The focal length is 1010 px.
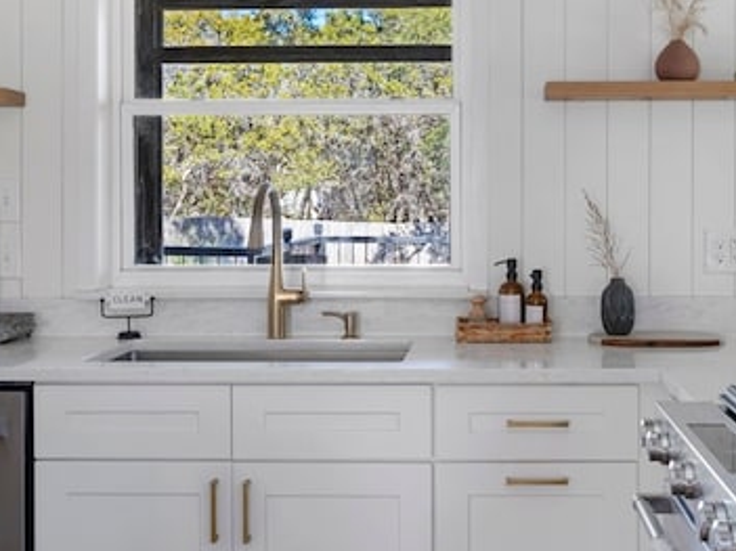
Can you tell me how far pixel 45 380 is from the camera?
2.45 meters

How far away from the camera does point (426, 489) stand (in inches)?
93.8

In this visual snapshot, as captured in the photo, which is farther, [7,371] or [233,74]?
[233,74]

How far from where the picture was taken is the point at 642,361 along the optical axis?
2.40 meters

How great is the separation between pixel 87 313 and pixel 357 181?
864 millimetres

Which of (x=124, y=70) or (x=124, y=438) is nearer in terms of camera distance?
(x=124, y=438)

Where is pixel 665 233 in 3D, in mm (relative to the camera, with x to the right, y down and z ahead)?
(840, -117, 2804)

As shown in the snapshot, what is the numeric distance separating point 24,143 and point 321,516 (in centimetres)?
142

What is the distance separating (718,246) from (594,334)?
43 centimetres

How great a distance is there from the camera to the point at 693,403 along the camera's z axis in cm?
180

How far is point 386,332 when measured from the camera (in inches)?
115

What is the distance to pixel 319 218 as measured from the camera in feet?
9.88

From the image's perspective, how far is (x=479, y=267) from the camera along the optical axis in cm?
285

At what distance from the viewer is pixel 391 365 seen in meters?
2.40

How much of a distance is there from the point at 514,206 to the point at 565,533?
0.93m

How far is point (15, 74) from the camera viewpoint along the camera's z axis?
118 inches

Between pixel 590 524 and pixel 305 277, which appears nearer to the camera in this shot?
pixel 590 524

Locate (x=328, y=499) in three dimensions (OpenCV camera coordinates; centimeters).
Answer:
(-9, 52, 241)

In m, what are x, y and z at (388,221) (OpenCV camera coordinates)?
(0.06, -0.16, 2.99)

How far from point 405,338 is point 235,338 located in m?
0.49

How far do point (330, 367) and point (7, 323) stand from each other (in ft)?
3.29
